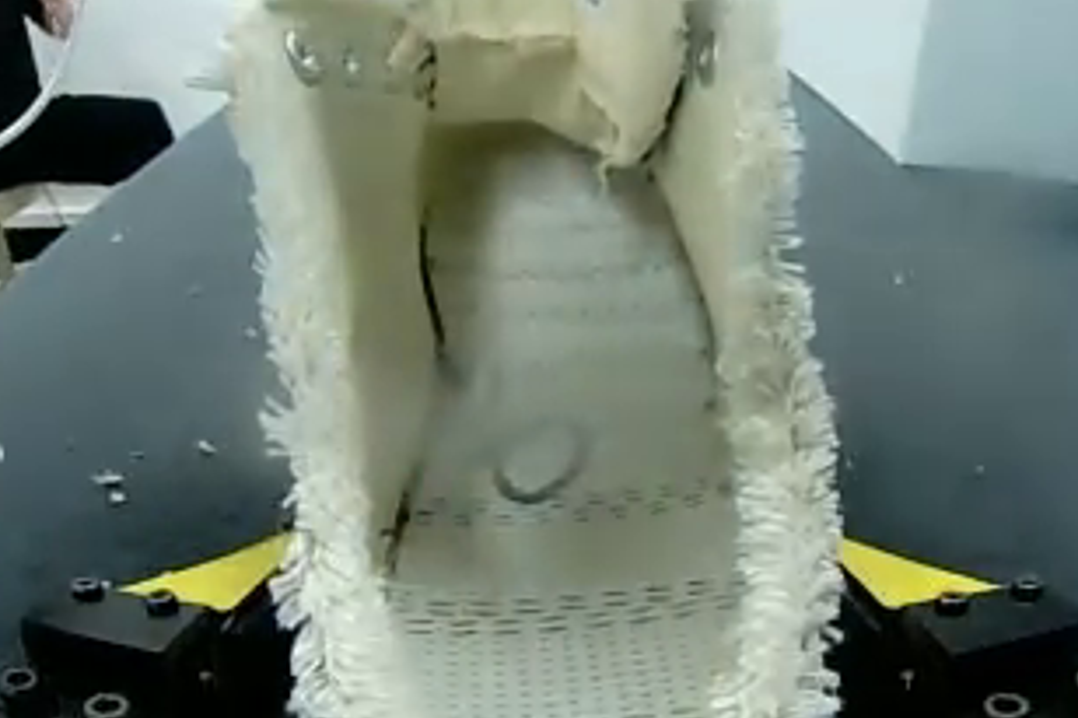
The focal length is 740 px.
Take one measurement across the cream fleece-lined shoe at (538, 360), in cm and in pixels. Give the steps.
True size ≈ 6.9 cm
Opposite edges: (286, 385), (809, 335)
Size in pixels = √((809 − 286)² + (385 − 335)²) = 525 px
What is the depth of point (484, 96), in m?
0.19
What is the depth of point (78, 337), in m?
0.19
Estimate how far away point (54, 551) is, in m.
0.12
